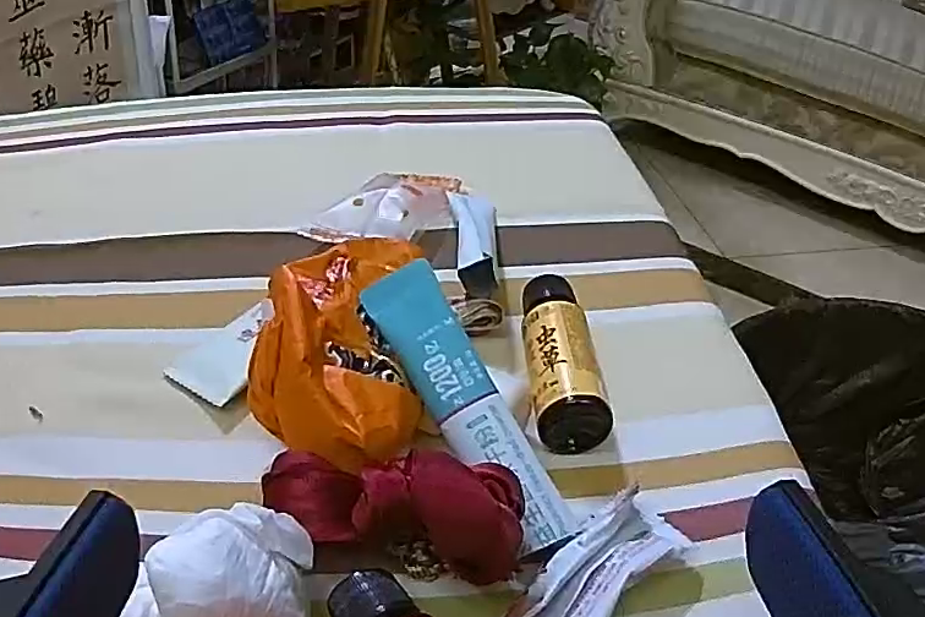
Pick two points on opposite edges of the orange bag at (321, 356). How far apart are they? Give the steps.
Actual span ≈ 4.0 cm
Endpoints: (251, 356), (388, 356)
Apparent span = 388 − 251 = 137 px
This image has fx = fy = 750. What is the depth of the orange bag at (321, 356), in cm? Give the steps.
Depth = focal length × actual span / apparent span = 750 × 4.0 / 137 = 21.9 cm
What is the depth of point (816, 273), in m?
1.384
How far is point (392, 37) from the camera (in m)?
1.381
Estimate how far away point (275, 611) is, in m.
0.159
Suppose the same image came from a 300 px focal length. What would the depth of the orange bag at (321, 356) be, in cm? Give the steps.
Depth = focal length × actual span / apparent span = 300 × 4.0 / 137 = 8.8 cm
